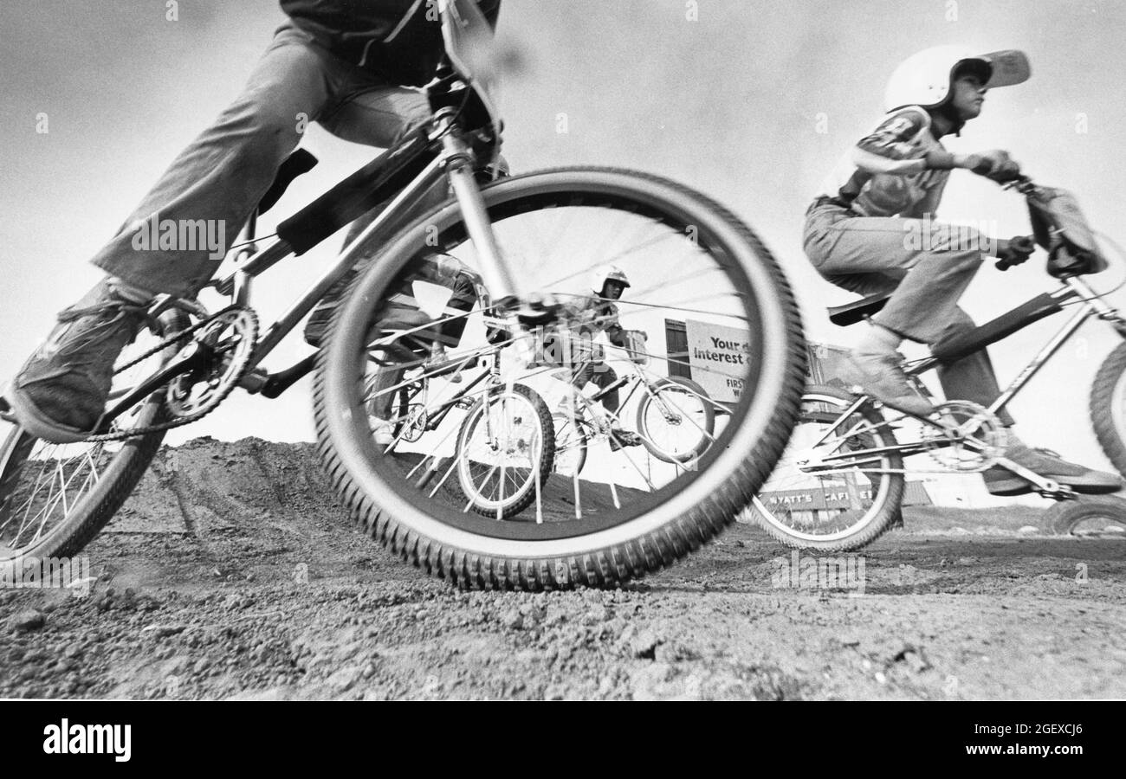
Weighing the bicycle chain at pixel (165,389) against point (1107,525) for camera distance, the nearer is the bicycle chain at pixel (165,389).
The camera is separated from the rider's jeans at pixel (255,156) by 99.4 cm.
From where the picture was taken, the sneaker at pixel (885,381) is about 156.7 cm away.
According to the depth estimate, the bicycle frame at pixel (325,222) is 103.6 cm from the camera.
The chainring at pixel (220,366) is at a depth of 99.8 cm.
